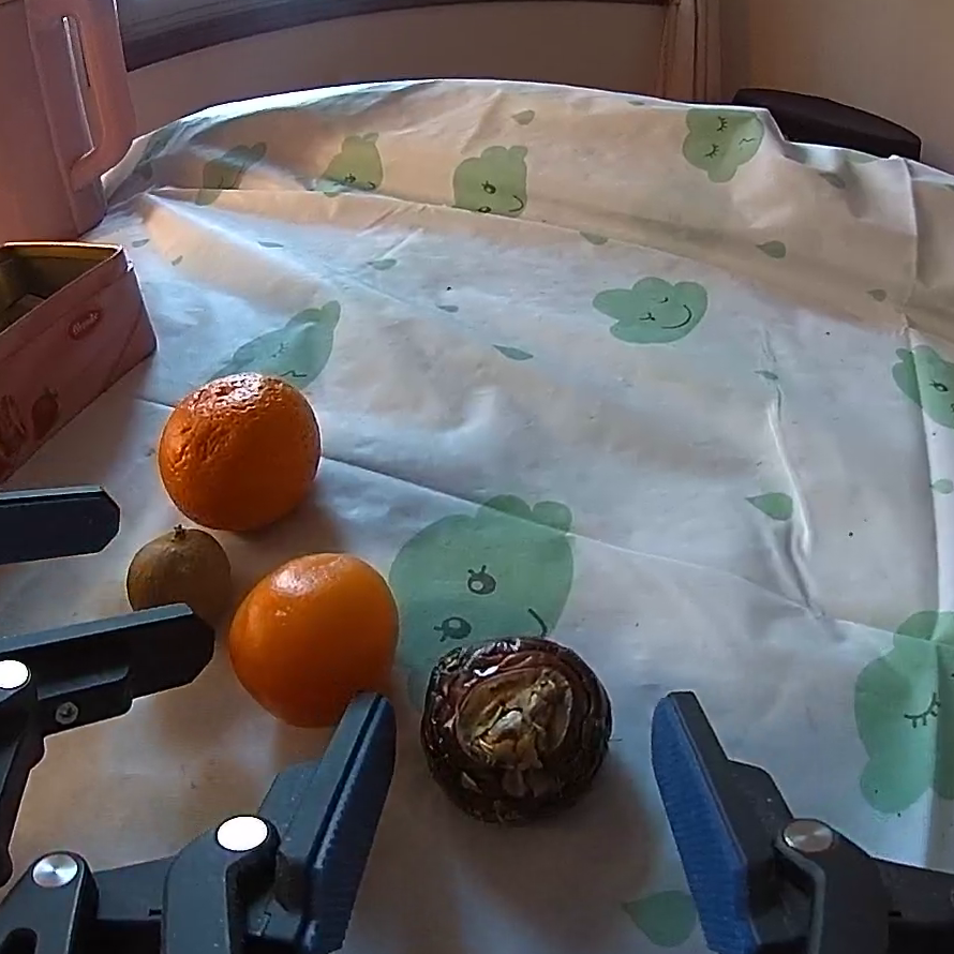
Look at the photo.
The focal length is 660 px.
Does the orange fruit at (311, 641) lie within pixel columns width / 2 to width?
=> no
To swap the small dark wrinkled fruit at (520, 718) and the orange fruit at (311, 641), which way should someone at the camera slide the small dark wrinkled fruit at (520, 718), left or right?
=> left
